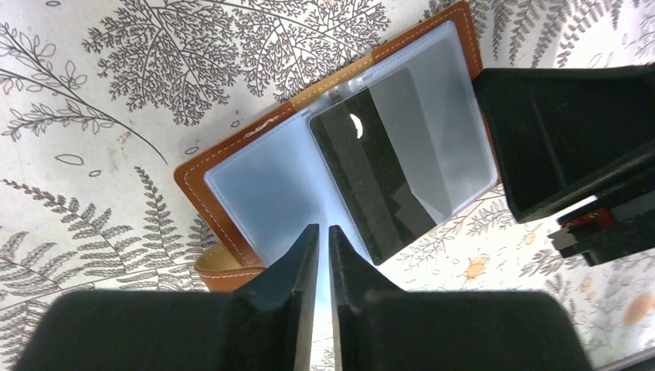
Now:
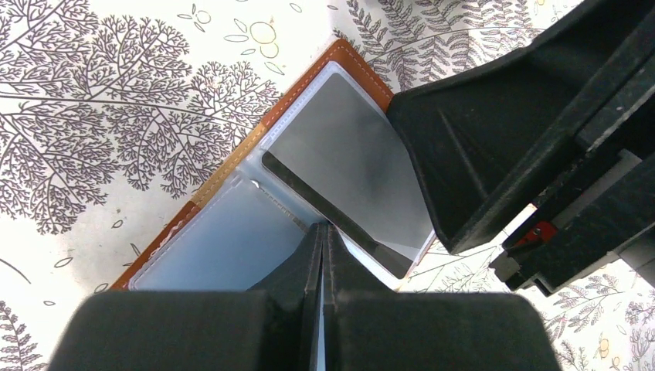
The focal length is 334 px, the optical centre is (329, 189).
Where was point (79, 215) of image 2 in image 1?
[206, 111]
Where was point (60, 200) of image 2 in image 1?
[192, 96]
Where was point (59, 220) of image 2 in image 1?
[190, 114]
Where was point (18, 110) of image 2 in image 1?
[162, 4]
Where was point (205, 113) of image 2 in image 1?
[319, 29]
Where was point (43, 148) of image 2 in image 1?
[181, 45]
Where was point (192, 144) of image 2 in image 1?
[304, 58]
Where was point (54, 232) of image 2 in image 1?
[186, 123]
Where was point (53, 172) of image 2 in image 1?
[188, 69]
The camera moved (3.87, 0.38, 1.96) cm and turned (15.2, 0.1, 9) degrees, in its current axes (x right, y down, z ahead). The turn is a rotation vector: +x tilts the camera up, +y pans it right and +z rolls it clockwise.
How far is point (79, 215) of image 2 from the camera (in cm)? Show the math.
In image 1: (206, 111)
Lens distortion: small
Without the rotation = (206, 111) rotated by (-15.2, -0.1, -9) degrees = (204, 220)
Parallax in x = 204 - 79 = 125 px
Pixels from centre = 204 - 329 = -125 px
Depth = (focal length * move right - pixels from centre * move ahead) / parallax = (334 * 3.87 - (-125) * 1.96) / 125 = (1292.58 - (-245)) / 125 = 1537.58 / 125 = 12.3 cm
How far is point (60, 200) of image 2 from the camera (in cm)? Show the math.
In image 1: (192, 96)
Lens distortion: small
Without the rotation = (192, 96) rotated by (-15.2, -0.1, -9) degrees = (190, 208)
Parallax in x = 190 - 60 = 130 px
Pixels from centre = 190 - 329 = -139 px
Depth = (focal length * move right - pixels from centre * move ahead) / parallax = (334 * 3.87 - (-139) * 1.96) / 130 = (1292.58 - (-272.44)) / 130 = 1565.02 / 130 = 12.0 cm
